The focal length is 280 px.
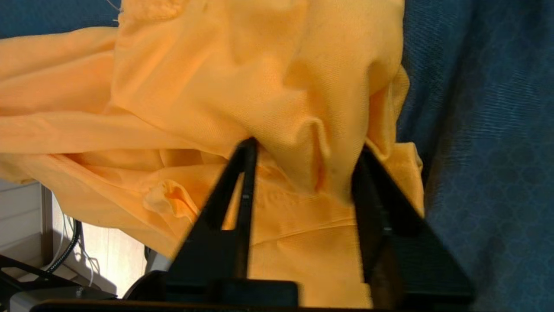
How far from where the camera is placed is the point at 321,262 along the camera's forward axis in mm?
145

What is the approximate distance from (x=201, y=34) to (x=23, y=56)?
0.16 meters

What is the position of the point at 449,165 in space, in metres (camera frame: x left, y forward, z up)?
(-0.070, 0.114, -0.003)

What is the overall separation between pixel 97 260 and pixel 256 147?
4.857 feet

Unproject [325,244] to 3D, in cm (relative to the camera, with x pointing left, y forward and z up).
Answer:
(-2.5, 14.4, -4.4)

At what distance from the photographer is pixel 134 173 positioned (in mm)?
192

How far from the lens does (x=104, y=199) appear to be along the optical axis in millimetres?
211

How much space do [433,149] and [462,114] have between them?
2.1cm

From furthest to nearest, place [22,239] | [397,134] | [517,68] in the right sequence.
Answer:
[22,239] → [397,134] → [517,68]

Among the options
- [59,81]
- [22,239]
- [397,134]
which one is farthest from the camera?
[22,239]

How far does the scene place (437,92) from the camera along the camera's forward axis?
124mm

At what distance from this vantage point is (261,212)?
0.482 feet

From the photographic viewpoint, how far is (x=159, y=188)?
16.1 centimetres

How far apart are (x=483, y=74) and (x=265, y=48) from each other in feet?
0.28

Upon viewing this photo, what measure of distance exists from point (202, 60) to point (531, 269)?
17.3 centimetres

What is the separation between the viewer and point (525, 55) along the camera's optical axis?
93 millimetres

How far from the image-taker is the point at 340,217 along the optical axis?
0.452 feet

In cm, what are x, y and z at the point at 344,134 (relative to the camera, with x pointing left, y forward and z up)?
(-2.5, 10.2, 0.9)

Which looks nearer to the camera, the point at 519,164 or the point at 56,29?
the point at 519,164

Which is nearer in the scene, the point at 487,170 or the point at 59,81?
the point at 487,170

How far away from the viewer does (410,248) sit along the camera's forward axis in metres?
0.08

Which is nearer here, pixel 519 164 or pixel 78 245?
pixel 519 164

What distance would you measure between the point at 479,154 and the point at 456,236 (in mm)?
39
